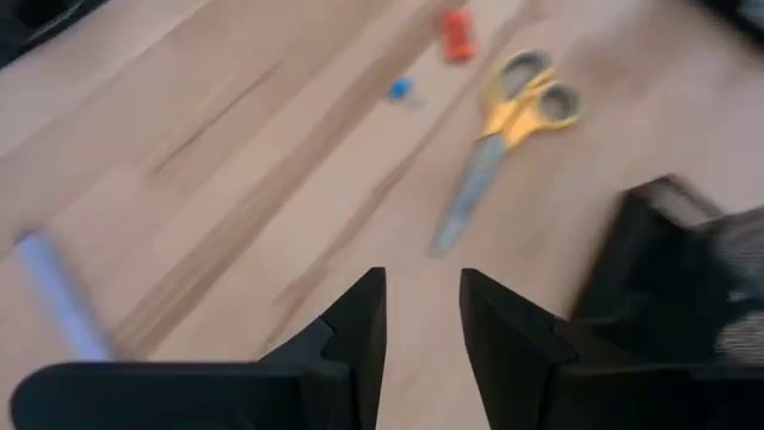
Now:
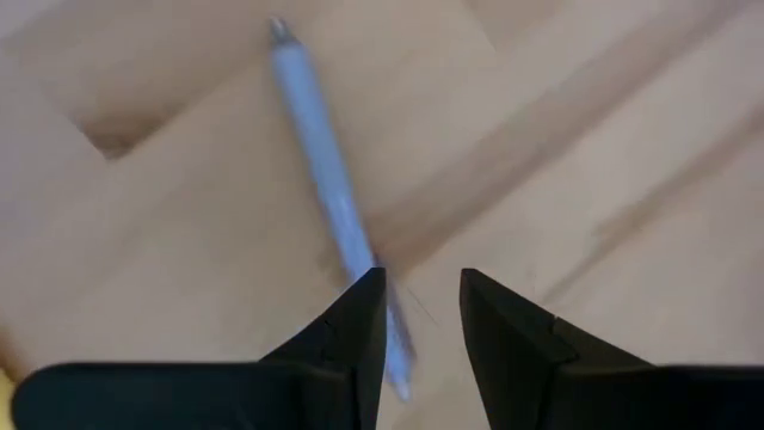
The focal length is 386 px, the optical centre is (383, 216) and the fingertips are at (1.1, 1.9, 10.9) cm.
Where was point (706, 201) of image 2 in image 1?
[361, 254]
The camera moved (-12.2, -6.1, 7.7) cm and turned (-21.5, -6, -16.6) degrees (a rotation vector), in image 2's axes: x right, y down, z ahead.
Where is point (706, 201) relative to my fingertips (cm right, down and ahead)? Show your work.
In image 1: (361, 254)
Lens distortion: small
With the camera's turn undone = (361, 254) rotated by (21.5, 6, 16.6) degrees = (413, 106)
Disparity in x = 413 − 706 = -293 px
Pixels from centre = 413 − 383 = 30 px
Depth = (focal length × move right − pixels from centre × move ahead) ÷ disparity = (386 × (-12.2) − 30 × 7.7) ÷ (-293) = (-4709.2 − 231) ÷ (-293) = -4940.2 ÷ (-293) = 16.9 cm
Right of the camera ≈ 14.3 cm
Down from the camera ≈ -0.7 cm
Offset = (right, down, depth) − fingertips = (14.3, -0.7, 16.9) − (1.1, 1.9, 10.9) = (13.2, -2.6, 6.0) cm
Would closing now pinch that exact spot? no
